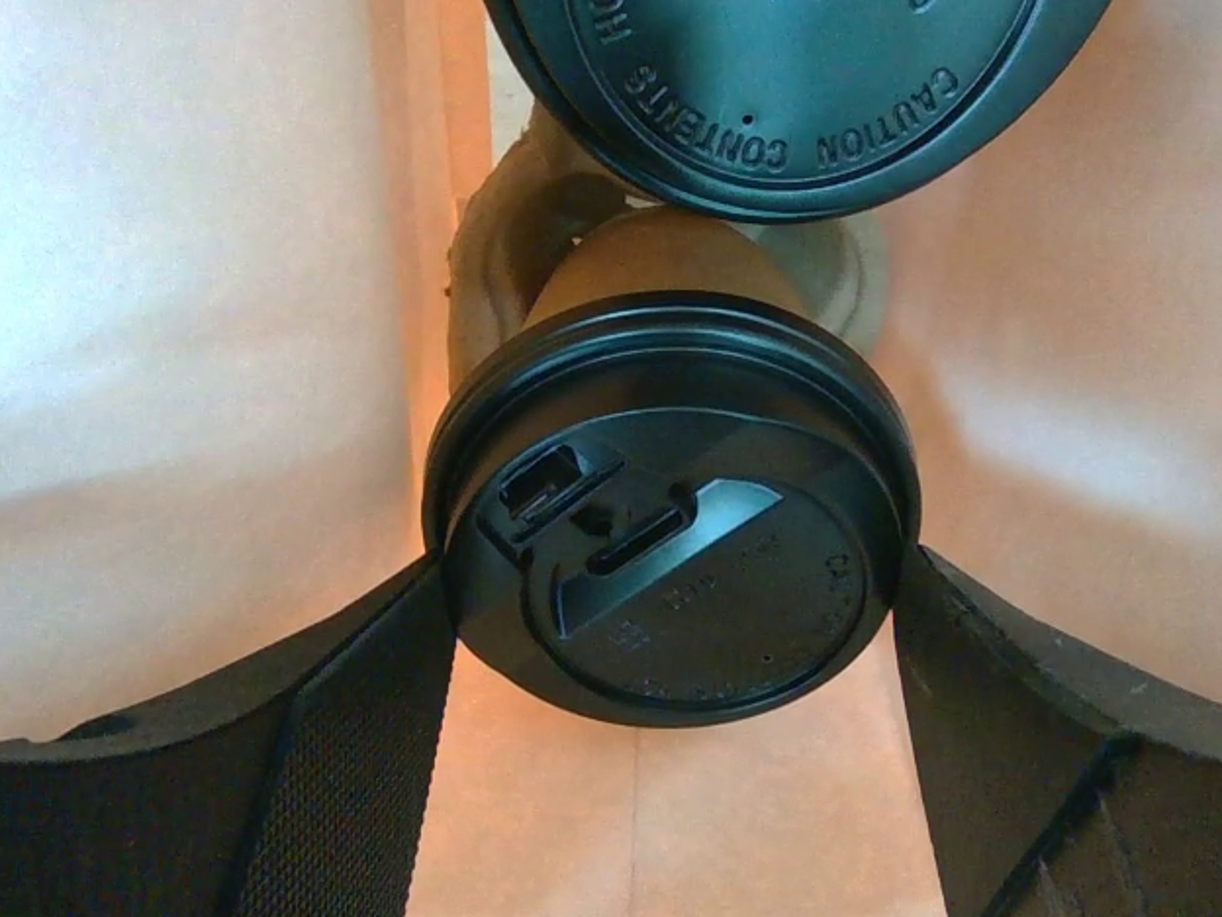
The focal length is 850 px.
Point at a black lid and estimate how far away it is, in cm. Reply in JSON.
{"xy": [672, 477], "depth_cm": 12.6}
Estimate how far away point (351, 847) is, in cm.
9.6
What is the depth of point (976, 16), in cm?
12.7
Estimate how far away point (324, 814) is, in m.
0.088
